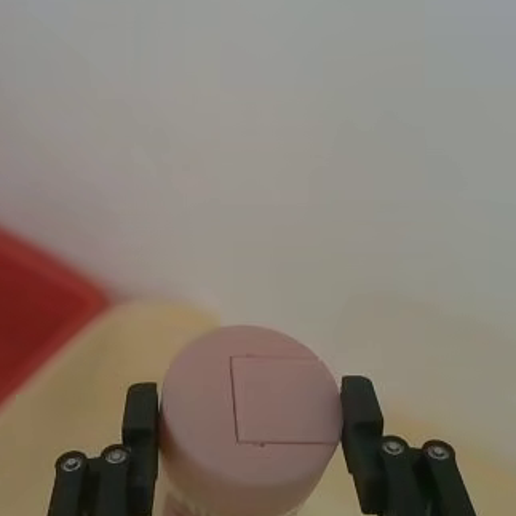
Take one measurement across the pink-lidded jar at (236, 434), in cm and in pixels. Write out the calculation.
Real span ≈ 4.4 cm
Opposite edges: (161, 434), (338, 436)
Span in the image = sqrt((338 - 161)^2 + (436 - 434)^2) = 177 px
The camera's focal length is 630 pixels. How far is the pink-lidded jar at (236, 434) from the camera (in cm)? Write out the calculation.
Distance = focal length * real span / span in the image = 630 * 4.4 / 177 = 15.7 cm
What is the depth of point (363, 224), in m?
0.278
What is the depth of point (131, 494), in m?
0.140
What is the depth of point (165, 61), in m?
0.275
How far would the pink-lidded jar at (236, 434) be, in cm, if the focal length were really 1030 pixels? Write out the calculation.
Distance = focal length * real span / span in the image = 1030 * 4.4 / 177 = 25.6 cm
